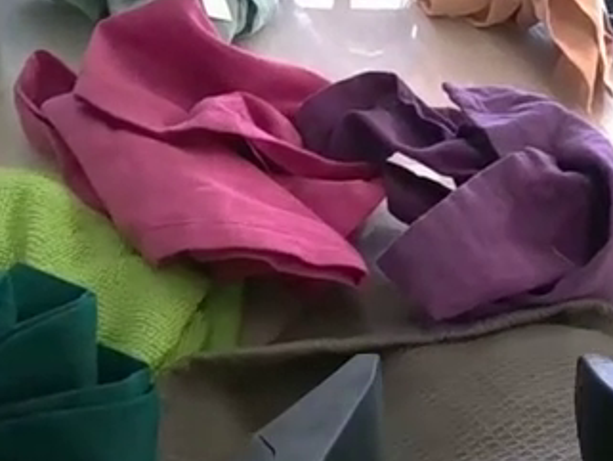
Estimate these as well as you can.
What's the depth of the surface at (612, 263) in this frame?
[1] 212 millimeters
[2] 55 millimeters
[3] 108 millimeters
1
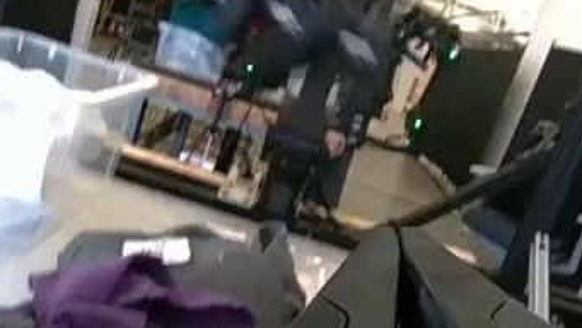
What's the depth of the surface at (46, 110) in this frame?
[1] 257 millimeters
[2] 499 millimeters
2
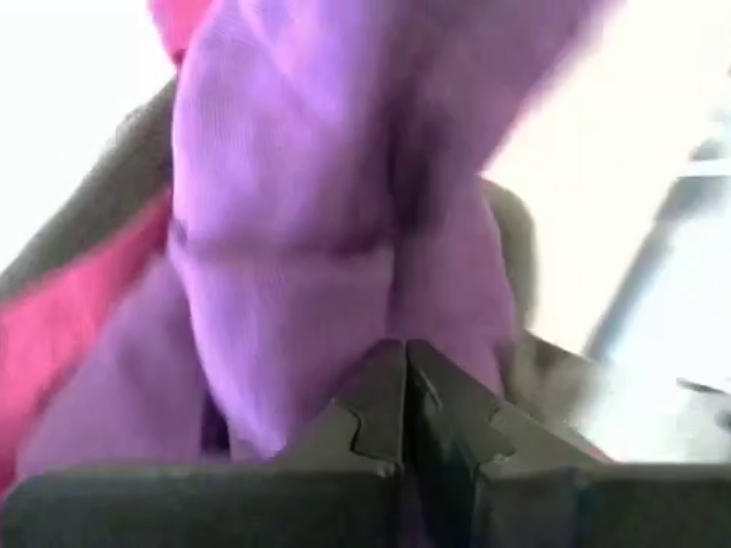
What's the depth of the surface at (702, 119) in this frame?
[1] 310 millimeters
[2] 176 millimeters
1
